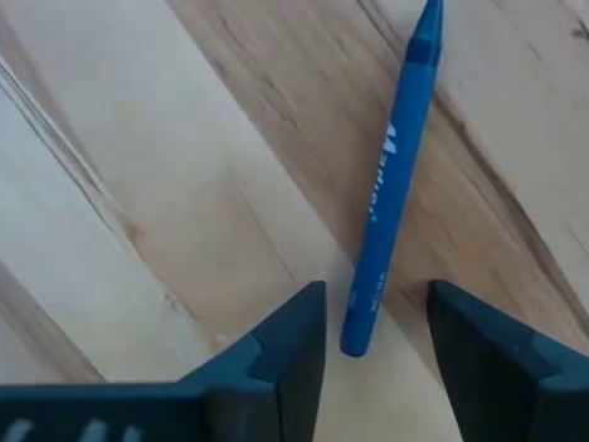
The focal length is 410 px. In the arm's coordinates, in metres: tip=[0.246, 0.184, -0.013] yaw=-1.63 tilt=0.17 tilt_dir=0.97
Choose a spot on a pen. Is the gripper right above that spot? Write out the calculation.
Pen: at (417, 77)
Spot straight below the gripper: (384, 297)
Gap right in the picture ≈ 0.006 m
Gap up in the picture ≈ 0.055 m
Picture right, in the arm's axes = (cos(yaw), sin(yaw)) = (cos(-1.63), sin(-1.63)) = (-0.059, -0.998)
Picture up, in the arm's axes = (-sin(yaw), cos(yaw)) = (0.998, -0.059)
Move = gap right · picture right + gap up · picture up = 0.006 · (-0.059, -0.998) + 0.055 · (0.998, -0.059) = (0.055, -0.009) m
Target = tip + move = (0.246, 0.184) + (0.055, -0.009) = (0.301, 0.175) m
Distance to move = √(0.055² + (-0.009)²) = 0.056 m
Lined up (within 0.02 m)? 0.056 ≥ 0.02, so no
